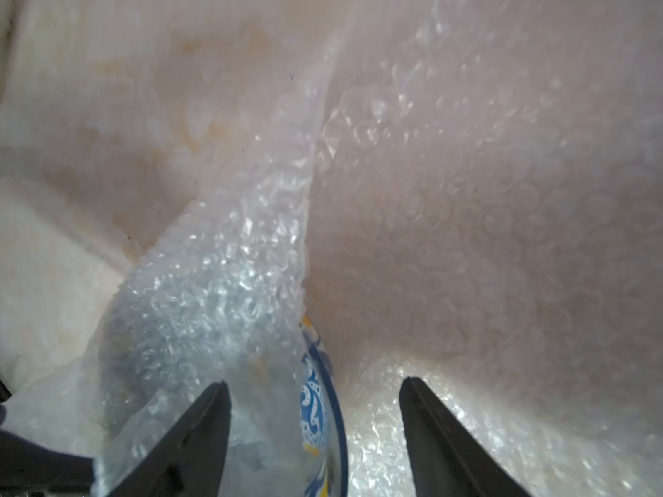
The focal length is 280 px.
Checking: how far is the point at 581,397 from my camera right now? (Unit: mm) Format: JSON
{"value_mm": 109}
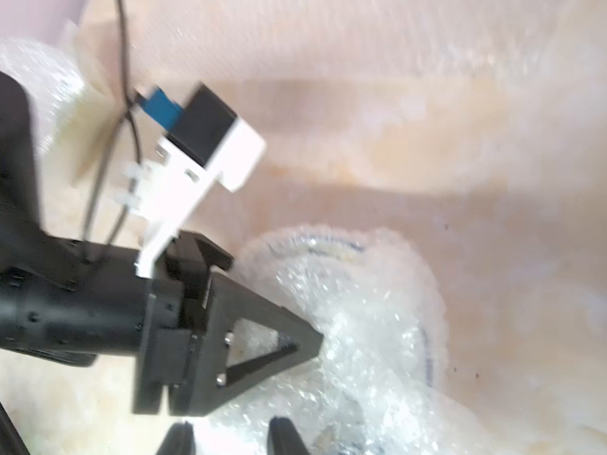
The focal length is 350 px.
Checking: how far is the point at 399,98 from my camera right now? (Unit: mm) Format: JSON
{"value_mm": 269}
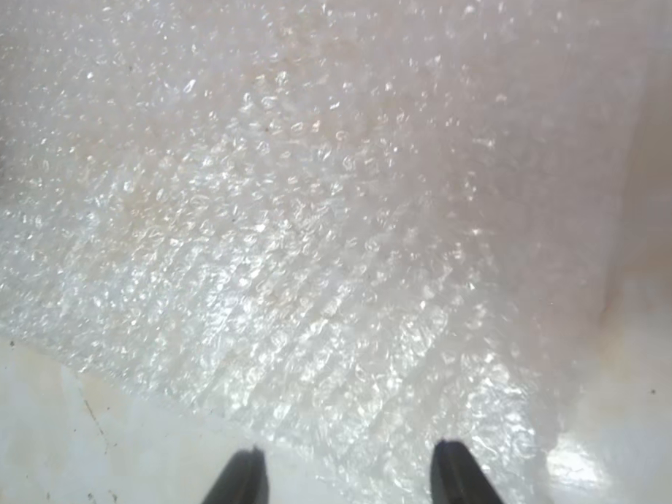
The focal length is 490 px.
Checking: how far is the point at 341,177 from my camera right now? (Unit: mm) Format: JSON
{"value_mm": 205}
